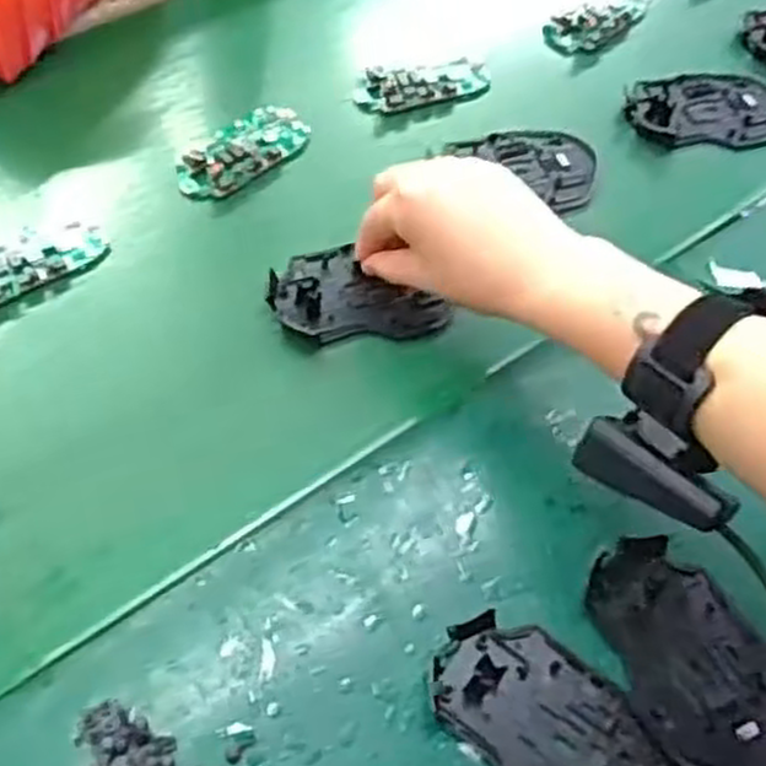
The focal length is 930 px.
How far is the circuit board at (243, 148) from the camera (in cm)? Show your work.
Opposite edges: (180, 191), (302, 119)
Actual span: about 9.3 cm
Span in the image = sqrt((302 - 180)^2 + (191 - 119)^2) = 142 px
Distance = focal length * actual span / span in the image = 930 * 9.3 / 142 = 60.9 cm
